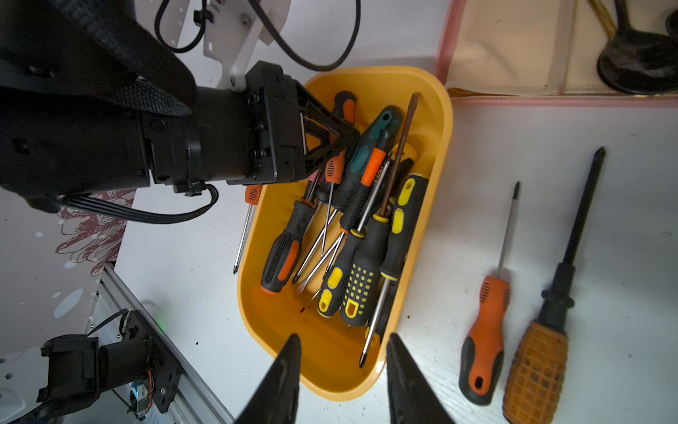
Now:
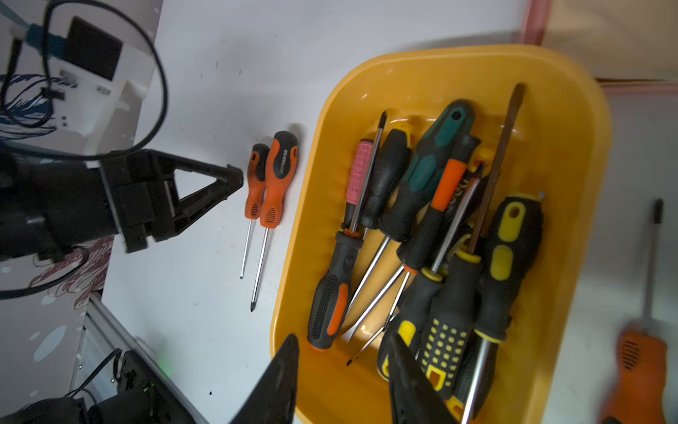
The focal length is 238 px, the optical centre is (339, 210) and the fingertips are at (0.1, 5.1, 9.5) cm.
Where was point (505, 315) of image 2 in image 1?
[399, 260]
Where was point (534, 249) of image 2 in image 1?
[417, 212]
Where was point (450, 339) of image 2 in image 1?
[362, 278]
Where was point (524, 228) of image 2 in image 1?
[412, 196]
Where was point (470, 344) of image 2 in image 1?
[377, 282]
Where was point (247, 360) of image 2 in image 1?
[228, 315]
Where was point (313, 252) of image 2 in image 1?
[276, 218]
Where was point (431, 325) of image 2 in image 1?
[351, 268]
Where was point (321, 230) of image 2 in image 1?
[284, 201]
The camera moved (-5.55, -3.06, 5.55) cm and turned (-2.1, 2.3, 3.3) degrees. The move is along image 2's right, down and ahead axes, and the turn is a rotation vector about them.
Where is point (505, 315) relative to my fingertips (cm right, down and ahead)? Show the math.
Match in image 1: (399, 260)
Lens distortion: small
With the camera's turn undone = (399, 260) rotated by (2.1, -2.3, -3.3) degrees = (391, 247)
Shift in x = 391 − 505 = -114 px
Pixels from centre = 391 − 339 = 52 px
Depth = (focal length × move right − pixels from centre × move ahead) ÷ shift = (238 × (-5.55) − 52 × 5.55) ÷ (-114) = (-1320.9 − 288.6) ÷ (-114) = -1609.5 ÷ (-114) = 14.1 cm
Right of the camera ≈ 9.9 cm
Down from the camera ≈ 5.8 cm
From the fingertips = (right, down, depth) − fingertips = (9.9, 5.8, 14.1) − (0.1, 5.1, 9.5) = (9.8, 0.7, 4.6) cm
Between the fingers? no
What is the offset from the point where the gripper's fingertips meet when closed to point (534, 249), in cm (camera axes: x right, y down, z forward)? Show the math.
Match in image 1: (417, 212)
Lens distortion: small
With the camera's turn undone = (417, 212) rotated by (2.1, -2.3, -3.3) degrees = (406, 199)
Shift in x = 406 − 534 = -128 px
Pixels from centre = 406 − 339 = 67 px
Depth = (focal length × move right − pixels from centre × move ahead) ÷ shift = (238 × (-5.55) − 67 × 5.55) ÷ (-128) = (-1320.9 − 371.85) ÷ (-128) = -1692.75 ÷ (-128) = 13.2 cm
Right of the camera ≈ 10.8 cm
Down from the camera ≈ 2.0 cm
From the fingertips = (right, down, depth) − fingertips = (10.8, 2.0, 13.2) − (0.1, 5.1, 9.5) = (10.7, -3.1, 3.7) cm
Between the fingers? no
